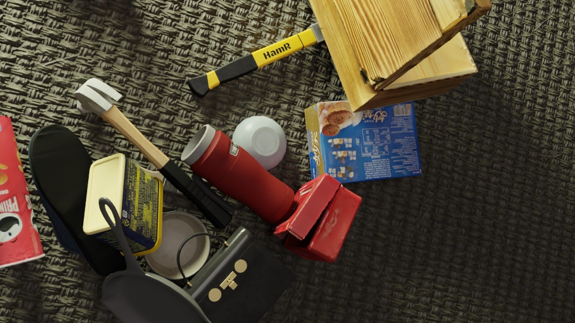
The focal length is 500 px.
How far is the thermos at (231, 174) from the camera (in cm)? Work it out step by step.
Edge pixels: (191, 139), (289, 216)
True size across the view ≈ 22.1 cm
Apparent size = √((289 − 191)² + (216 − 139)²) = 125 px
Distance from the camera = focal length × true size / apparent size = 500 × 22.1 / 125 = 88.4 cm
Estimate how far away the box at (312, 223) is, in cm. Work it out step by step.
Edge pixels: (340, 183), (298, 255)
True size across the view ≈ 14.6 cm
Apparent size = √((340 − 298)² + (255 − 183)²) = 83 px
Distance from the camera = focal length × true size / apparent size = 500 × 14.6 / 83 = 88.0 cm
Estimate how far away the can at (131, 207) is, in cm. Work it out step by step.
Edge pixels: (118, 153), (119, 250)
True size across the view ≈ 15.4 cm
Apparent size = √((119 − 118)² + (250 − 153)²) = 97 px
Distance from the camera = focal length × true size / apparent size = 500 × 15.4 / 97 = 79.4 cm
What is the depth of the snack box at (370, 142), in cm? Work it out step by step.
Edge pixels: (307, 141), (418, 141)
True size across the view ≈ 21.3 cm
Apparent size = 418 − 307 = 111 px
Distance from the camera = focal length × true size / apparent size = 500 × 21.3 / 111 = 95.9 cm
